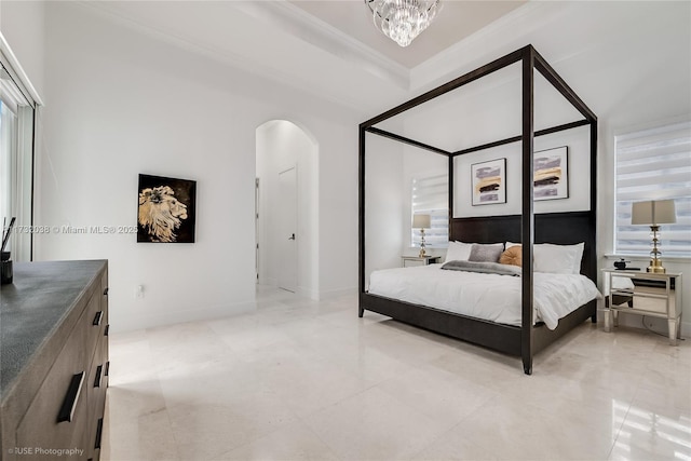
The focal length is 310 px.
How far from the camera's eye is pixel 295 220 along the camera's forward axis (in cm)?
533

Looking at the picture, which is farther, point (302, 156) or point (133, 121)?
point (302, 156)

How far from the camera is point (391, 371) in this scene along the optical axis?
7.47ft

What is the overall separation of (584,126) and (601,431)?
11.6 feet

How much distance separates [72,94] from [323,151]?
2.91 metres

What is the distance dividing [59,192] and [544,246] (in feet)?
16.8

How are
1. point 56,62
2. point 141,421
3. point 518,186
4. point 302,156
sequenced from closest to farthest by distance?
point 141,421
point 56,62
point 518,186
point 302,156

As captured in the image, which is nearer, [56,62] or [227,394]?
[227,394]

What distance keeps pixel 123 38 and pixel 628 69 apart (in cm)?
540

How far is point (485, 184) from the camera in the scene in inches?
184

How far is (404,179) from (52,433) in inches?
226

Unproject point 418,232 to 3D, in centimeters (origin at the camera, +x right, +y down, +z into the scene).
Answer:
(134, 4, 571)

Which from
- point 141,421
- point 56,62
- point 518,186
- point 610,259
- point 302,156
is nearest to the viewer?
point 141,421

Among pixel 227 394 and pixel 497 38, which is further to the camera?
pixel 497 38

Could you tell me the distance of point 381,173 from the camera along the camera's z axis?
5.62 metres

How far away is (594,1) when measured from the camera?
9.34 feet

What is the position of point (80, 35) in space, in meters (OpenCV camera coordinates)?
(-2.53, -1.87, 2.96)

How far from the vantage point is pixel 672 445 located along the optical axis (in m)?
1.52

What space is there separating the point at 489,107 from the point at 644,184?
2.19 meters

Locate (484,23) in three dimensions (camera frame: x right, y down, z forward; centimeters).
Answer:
(159, -237, 354)

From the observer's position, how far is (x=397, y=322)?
11.6 feet

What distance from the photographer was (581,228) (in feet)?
12.0

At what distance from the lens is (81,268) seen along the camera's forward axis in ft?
4.70
